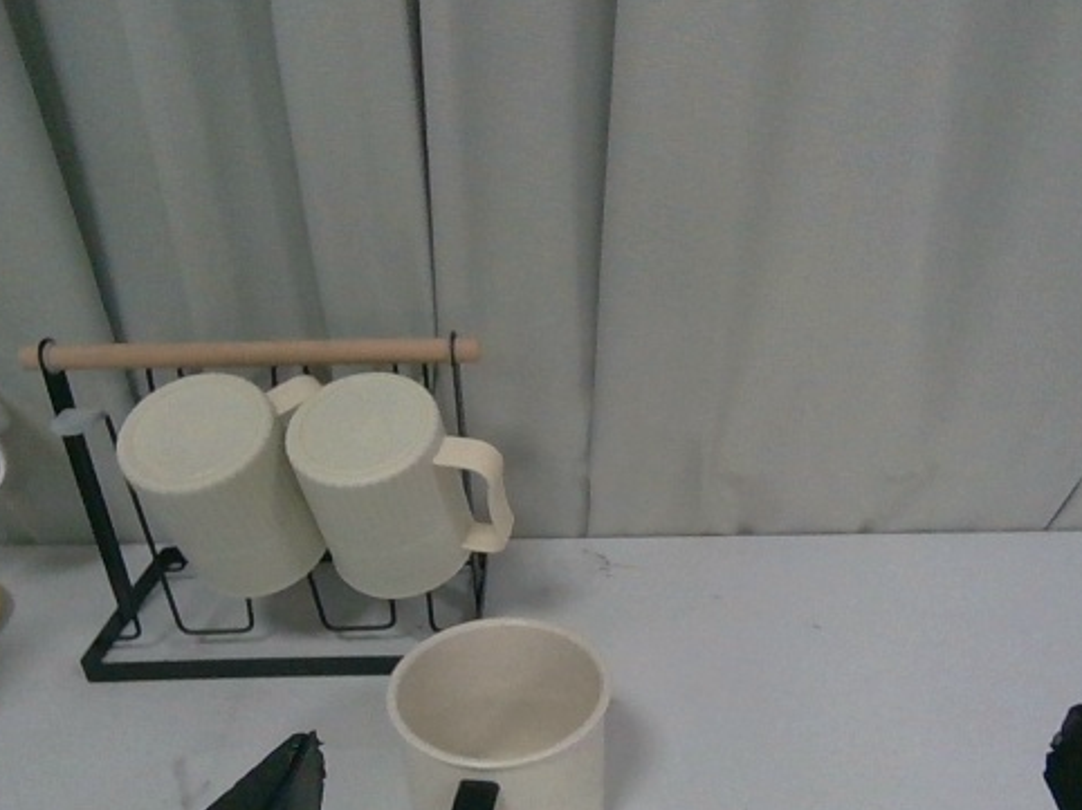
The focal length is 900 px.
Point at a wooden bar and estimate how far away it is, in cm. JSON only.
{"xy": [254, 351], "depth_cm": 48.0}
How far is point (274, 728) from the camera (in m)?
0.478
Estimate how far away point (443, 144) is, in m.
0.464
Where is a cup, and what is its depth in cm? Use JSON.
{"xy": [497, 739], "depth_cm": 45.4}
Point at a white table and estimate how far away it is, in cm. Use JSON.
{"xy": [872, 642], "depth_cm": 54.0}
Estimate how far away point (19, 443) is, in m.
0.576
